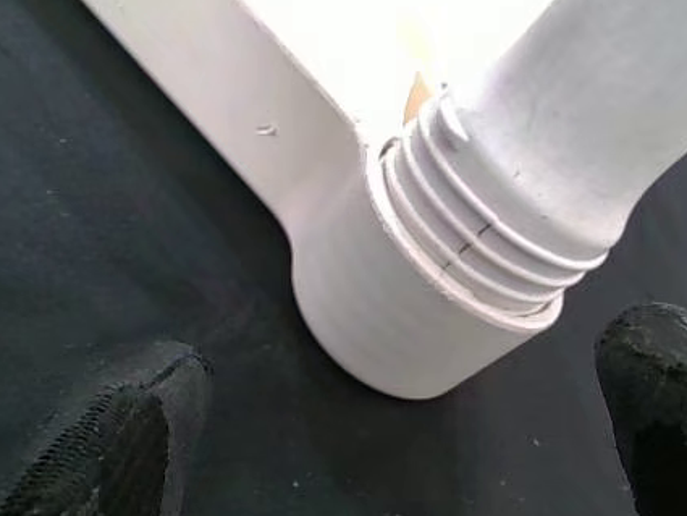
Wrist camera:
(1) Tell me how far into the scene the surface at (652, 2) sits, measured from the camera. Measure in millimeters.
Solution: Roughly 110 millimeters
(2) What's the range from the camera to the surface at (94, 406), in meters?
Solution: Roughly 0.07 meters
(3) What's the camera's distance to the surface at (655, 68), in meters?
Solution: Roughly 0.11 meters
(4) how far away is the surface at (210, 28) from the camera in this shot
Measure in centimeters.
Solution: Roughly 17 centimeters
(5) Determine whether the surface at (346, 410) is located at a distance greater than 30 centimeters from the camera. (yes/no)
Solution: No
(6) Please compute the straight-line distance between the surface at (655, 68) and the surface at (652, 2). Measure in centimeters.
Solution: Roughly 1 centimeter
